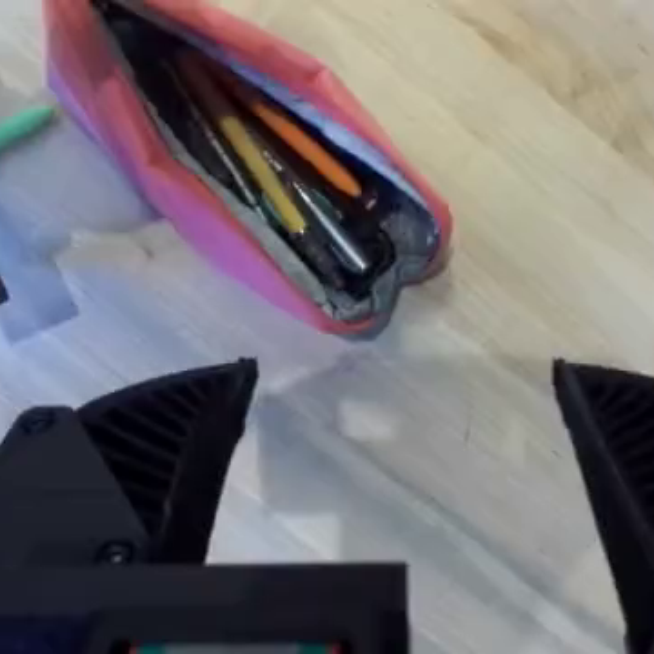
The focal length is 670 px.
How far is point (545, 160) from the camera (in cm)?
38.1
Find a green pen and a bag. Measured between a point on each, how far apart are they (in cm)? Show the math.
Green pen: pixel (29, 120), depth ~ 35.6 cm
Bag: pixel (178, 82), depth ~ 33.4 cm
Offset in the image plane ~ 8.8 cm
Depth offset = 35.6 - 33.4 = 2.2 cm
Total distance = sqrt(offset in the image plane**2 + depth offset**2) = sqrt(8.8**2 + 2.2**2) = 9.1 cm
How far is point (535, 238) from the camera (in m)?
0.380
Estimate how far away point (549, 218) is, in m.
0.381
